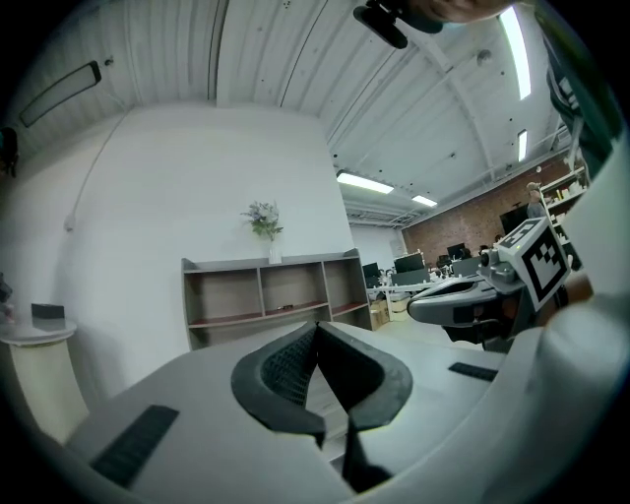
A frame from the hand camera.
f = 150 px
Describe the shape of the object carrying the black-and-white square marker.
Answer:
Roughly a cube.
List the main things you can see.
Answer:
A black gripper, a grey shelf unit, a vase of flowers, a cube with a black-and-white marker, monitors, desks and ceiling lights.
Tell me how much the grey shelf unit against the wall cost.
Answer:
Can't tell from the photo.
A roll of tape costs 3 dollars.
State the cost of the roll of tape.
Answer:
3 dollars.
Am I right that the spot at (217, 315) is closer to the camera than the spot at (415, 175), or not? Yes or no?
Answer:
Yes.
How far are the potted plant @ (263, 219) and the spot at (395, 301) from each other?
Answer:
3.83 metres.
